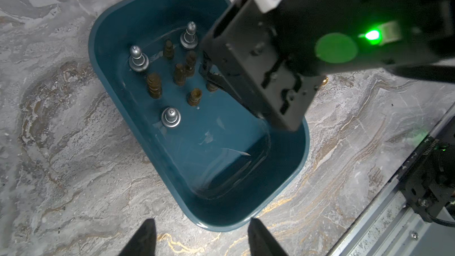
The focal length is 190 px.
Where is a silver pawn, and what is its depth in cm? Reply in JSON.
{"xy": [139, 61], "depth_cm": 23.5}
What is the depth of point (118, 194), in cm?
22.4
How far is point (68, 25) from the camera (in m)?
0.241
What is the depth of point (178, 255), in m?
0.227
